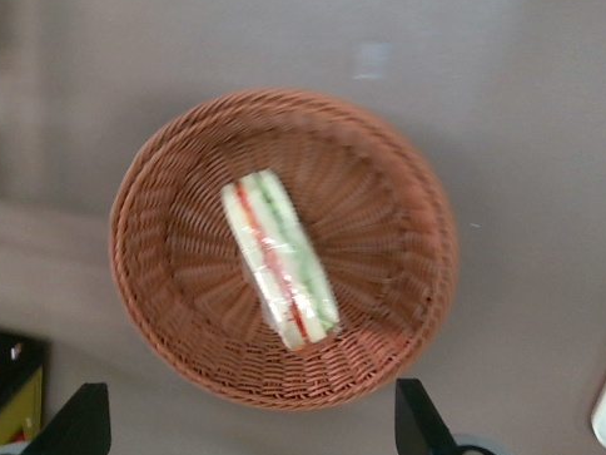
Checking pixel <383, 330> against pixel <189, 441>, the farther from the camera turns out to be pixel <189, 441>.
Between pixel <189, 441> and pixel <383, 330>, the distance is 11 in.
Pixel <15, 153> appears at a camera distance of 18 in.
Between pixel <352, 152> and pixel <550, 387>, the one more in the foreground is pixel <352, 152>.
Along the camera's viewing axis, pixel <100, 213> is 18 in out.
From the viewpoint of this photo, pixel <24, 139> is 17 in away.
